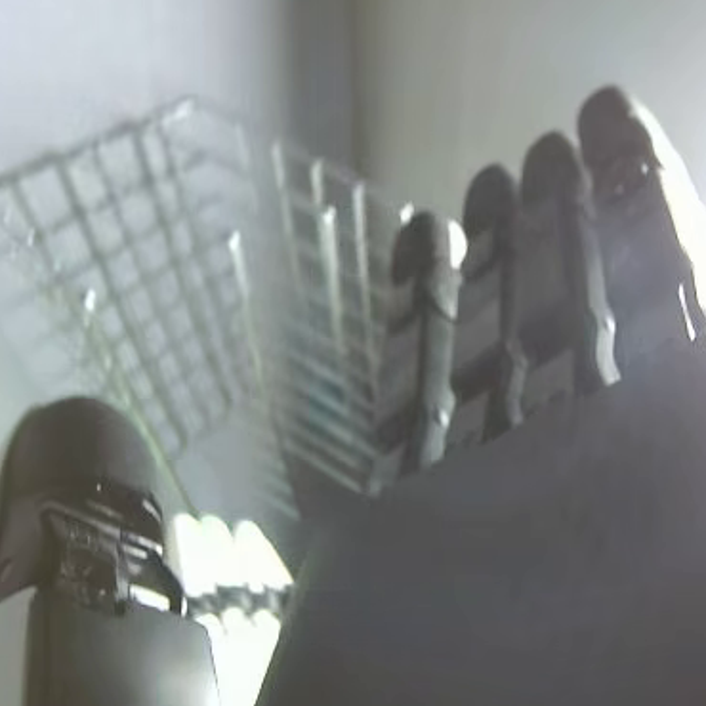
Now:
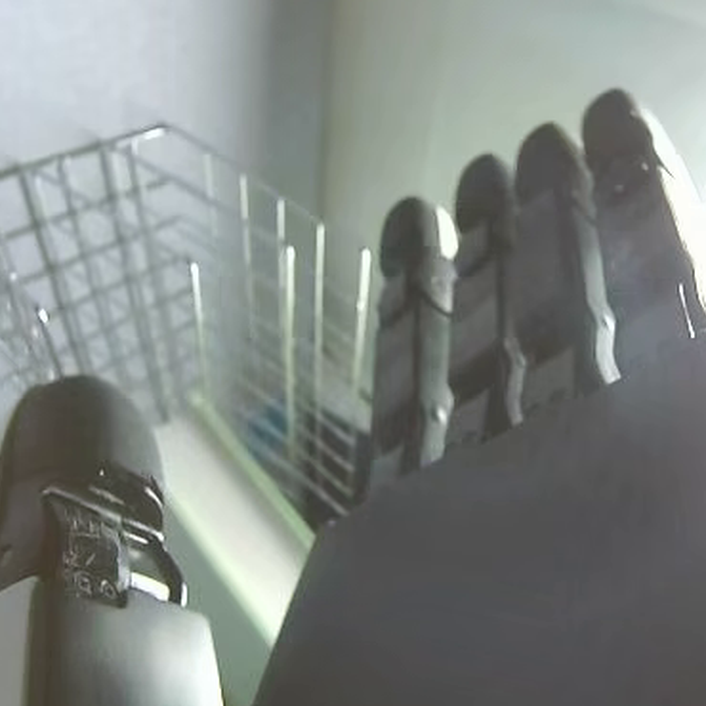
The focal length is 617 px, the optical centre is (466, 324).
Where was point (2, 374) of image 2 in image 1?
[65, 366]
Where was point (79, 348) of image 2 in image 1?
[136, 335]
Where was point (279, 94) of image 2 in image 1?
[305, 58]
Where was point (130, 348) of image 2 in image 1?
[185, 331]
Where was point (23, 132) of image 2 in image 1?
[55, 120]
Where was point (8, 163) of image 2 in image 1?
[44, 150]
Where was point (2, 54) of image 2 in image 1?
[24, 40]
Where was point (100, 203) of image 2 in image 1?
[138, 187]
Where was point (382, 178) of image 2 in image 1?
[417, 136]
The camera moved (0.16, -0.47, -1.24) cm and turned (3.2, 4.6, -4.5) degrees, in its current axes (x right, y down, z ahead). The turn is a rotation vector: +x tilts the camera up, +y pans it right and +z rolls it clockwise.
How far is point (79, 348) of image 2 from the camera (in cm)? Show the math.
Match in image 1: (136, 335)
Lens distortion: small
Without the rotation = (136, 335) rotated by (-3.2, -4.6, 4.5) degrees = (68, 342)
Parallax in x = 68 - 79 = -11 px
Pixels from centre = 68 - 466 = -398 px
Depth = (focal length × move right - pixels from centre × move ahead) / parallax = (617 × 0.16 - (-398) × (-1.24)) / (-11) = (98.72 - 493.52) / (-11) = -394.8 / (-11) = 35.9 cm
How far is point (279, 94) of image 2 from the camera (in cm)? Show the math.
Match in image 1: (305, 58)
Lens distortion: small
Without the rotation = (305, 58) rotated by (-3.2, -4.6, 4.5) degrees = (276, 79)
Parallax in y = 79 - 94 = -15 px
Pixels from centre = 79 - 324 = -245 px
Depth = (focal length × move down - pixels from centre × move ahead) / parallax = (617 × (-0.47) - (-245) × (-1.24)) / (-15) = (-289.99 - 303.8) / (-15) = -593.79 / (-15) = 39.6 cm
